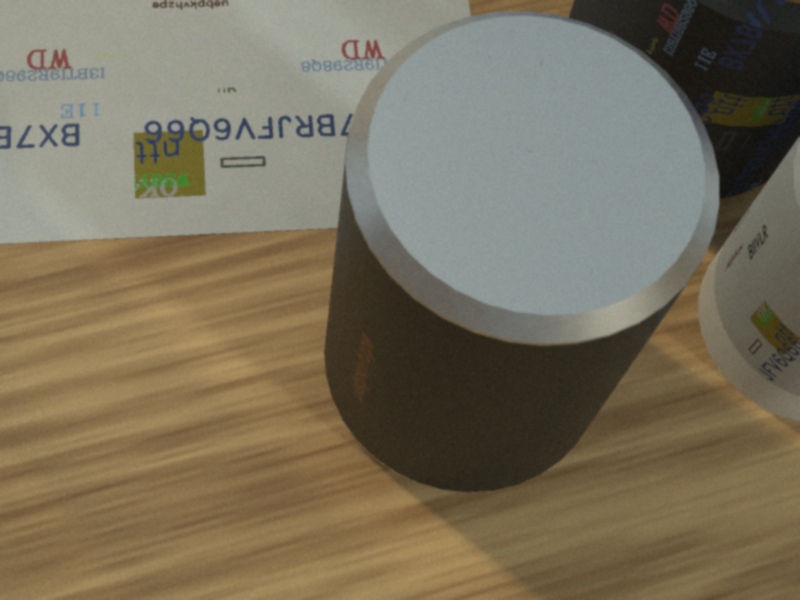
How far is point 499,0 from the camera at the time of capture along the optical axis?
1.346 feet

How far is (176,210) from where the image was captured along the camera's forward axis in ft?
1.22

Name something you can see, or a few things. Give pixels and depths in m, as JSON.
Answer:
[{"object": "can", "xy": [508, 243], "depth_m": 0.253}]

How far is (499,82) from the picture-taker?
0.878 feet

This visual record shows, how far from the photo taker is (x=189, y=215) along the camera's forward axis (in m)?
0.37

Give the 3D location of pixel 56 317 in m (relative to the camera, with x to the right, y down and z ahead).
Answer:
(-0.090, 0.005, 0.356)

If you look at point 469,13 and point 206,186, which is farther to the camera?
point 469,13

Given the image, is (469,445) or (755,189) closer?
(469,445)

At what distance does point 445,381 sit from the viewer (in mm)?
277

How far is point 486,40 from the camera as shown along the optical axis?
0.890 feet

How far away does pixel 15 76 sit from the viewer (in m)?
0.38

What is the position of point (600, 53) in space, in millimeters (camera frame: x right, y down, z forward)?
(40, -50, 273)

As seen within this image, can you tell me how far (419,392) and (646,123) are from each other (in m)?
0.07

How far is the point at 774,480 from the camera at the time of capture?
1.169 feet

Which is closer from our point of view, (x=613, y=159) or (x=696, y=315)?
(x=613, y=159)

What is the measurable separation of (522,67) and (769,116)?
99mm

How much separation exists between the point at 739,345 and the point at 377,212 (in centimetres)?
13.7

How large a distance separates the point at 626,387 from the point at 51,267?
15.7 cm
